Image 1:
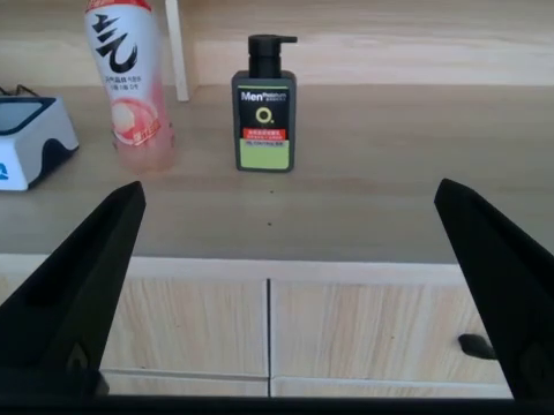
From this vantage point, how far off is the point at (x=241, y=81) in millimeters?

362

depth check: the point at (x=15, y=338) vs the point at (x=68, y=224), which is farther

point at (x=68, y=224)

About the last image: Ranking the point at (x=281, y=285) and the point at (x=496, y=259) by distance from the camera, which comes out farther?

point at (x=281, y=285)

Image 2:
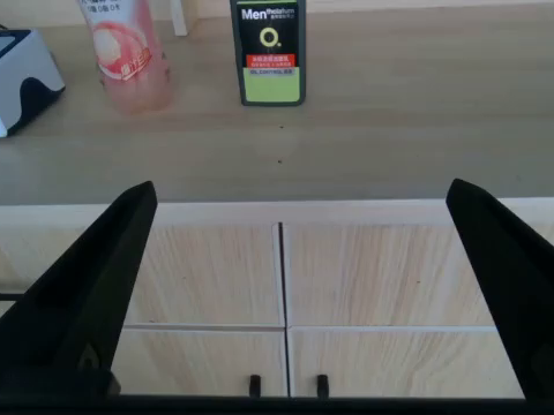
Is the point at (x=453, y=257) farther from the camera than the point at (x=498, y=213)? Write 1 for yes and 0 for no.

1

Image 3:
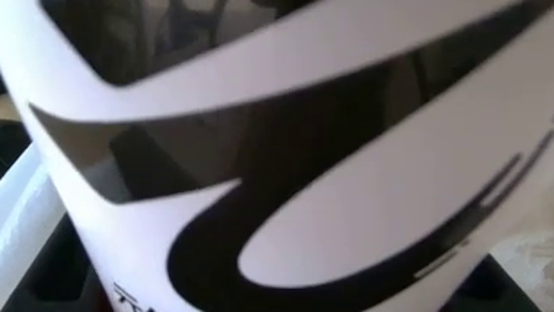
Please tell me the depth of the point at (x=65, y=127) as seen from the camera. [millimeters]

48

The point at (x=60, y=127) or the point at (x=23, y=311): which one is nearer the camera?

point at (x=60, y=127)

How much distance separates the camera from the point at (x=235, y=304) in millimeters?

58

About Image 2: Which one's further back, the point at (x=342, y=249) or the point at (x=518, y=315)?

point at (x=342, y=249)

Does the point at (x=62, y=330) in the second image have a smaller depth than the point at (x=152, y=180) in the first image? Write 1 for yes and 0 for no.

1

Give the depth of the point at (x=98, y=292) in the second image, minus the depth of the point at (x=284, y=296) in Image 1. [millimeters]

-260

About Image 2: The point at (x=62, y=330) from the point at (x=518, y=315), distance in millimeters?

98

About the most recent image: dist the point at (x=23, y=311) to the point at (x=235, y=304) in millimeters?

41

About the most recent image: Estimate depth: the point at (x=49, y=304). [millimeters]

75

